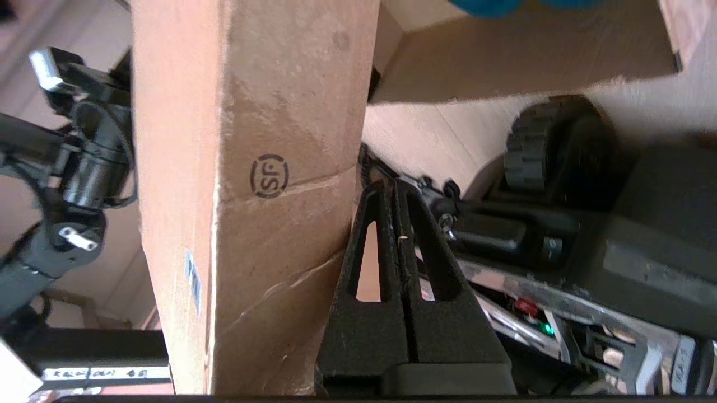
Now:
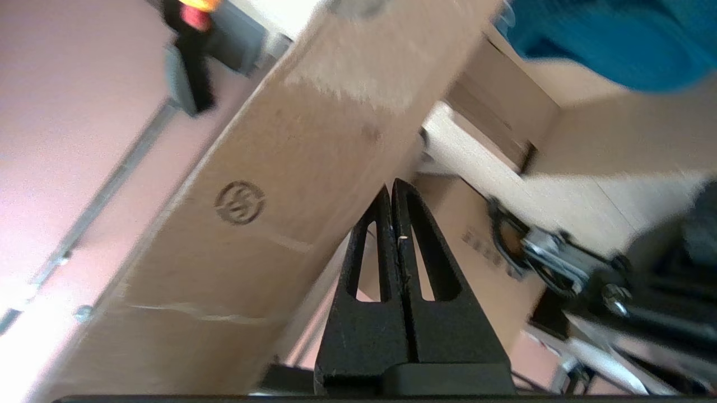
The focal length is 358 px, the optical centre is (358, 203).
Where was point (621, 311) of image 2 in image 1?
[451, 237]
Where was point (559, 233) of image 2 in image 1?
[422, 178]
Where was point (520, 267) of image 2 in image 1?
hidden
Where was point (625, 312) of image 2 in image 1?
[453, 238]
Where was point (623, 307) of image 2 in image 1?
[452, 233]
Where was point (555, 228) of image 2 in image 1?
[419, 173]
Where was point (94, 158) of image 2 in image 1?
out of view
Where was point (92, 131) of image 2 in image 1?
out of view
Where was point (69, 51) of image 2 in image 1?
out of view
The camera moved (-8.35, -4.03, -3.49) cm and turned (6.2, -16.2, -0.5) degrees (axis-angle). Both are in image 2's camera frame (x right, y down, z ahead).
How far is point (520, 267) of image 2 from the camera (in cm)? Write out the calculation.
Same point in image 1: hidden, so can't triangulate
Estimated depth ~ 94.9 cm
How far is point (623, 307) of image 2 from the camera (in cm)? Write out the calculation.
Same point in image 1: (452, 233)
Lens distortion: too large to triangulate
Estimated depth ~ 41.2 cm
